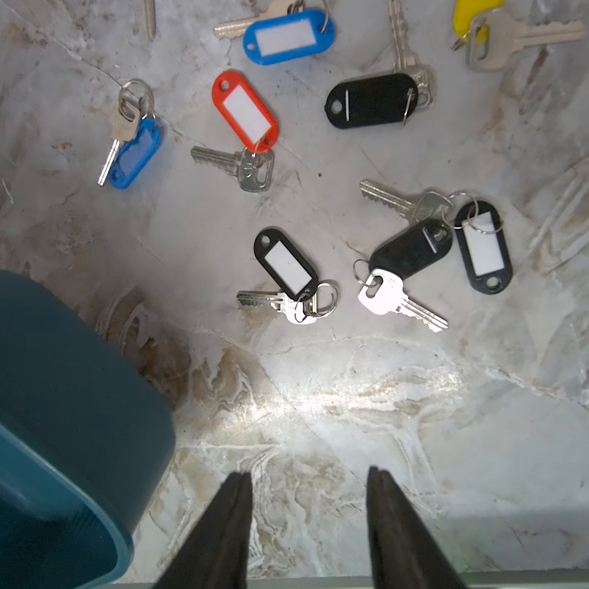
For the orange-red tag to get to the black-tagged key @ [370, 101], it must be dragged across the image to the right.
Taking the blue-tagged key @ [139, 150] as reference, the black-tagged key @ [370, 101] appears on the right side in the photo.
